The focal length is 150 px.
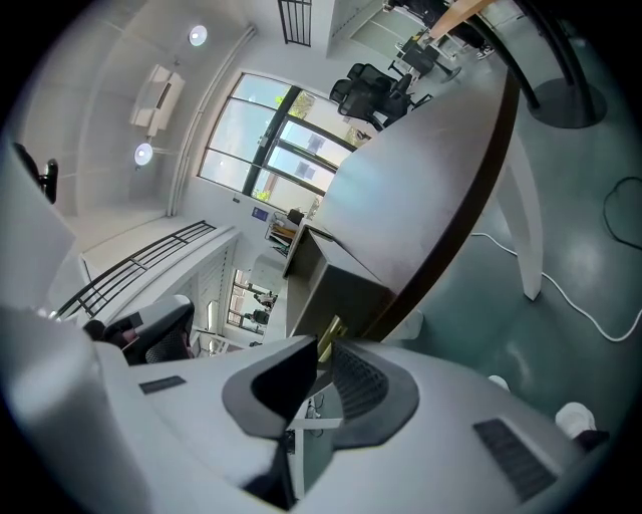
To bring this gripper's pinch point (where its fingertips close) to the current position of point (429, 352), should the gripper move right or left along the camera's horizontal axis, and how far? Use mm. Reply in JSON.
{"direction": "right", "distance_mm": 547}

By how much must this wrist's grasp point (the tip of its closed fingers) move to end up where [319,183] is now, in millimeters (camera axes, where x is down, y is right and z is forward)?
(-2350, -131, 4134)

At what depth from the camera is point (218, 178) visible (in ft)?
12.50

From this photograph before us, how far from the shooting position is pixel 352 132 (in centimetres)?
359.1

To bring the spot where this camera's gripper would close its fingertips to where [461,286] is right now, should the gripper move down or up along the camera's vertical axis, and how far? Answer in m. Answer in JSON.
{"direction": "down", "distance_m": 0.082}

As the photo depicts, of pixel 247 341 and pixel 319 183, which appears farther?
pixel 247 341

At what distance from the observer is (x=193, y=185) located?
139.49 inches

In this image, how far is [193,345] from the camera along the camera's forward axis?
4.858 ft

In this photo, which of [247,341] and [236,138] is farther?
[247,341]

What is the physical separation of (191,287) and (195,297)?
326 millimetres

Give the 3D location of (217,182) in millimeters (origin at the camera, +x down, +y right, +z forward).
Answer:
(-2431, -3338, 3851)

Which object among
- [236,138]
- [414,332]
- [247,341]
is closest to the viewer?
[414,332]

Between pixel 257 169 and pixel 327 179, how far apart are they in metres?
2.11

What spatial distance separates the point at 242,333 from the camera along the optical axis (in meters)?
6.09

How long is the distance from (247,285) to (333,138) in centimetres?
579.8

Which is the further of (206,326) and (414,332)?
(206,326)

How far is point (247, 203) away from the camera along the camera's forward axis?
13.166ft

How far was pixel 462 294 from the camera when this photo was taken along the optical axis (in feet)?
1.92

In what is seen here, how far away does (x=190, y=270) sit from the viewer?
2284 mm

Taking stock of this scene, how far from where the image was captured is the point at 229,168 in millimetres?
3735

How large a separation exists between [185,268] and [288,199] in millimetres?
3278

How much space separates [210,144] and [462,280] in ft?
20.39

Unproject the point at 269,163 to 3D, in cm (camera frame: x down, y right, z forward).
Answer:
(-283.5, -160.2, 385.2)

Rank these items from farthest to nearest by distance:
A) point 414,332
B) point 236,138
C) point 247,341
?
point 247,341 > point 236,138 > point 414,332

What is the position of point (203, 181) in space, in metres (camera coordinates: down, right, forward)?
(-2.384, -3.656, 3.556)

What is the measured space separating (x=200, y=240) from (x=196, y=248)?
0.34 m

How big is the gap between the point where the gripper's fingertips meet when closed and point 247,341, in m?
8.19
